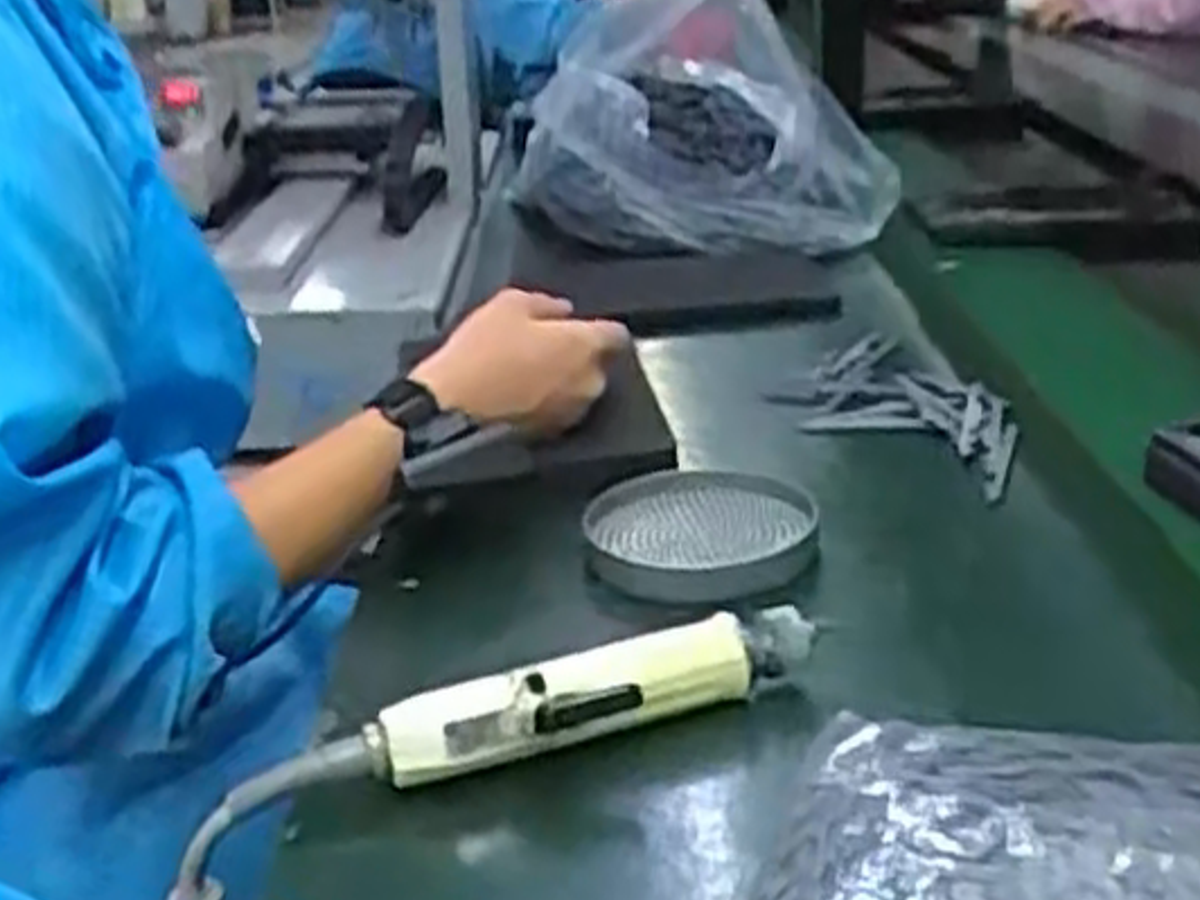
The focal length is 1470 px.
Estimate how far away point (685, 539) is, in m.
0.726
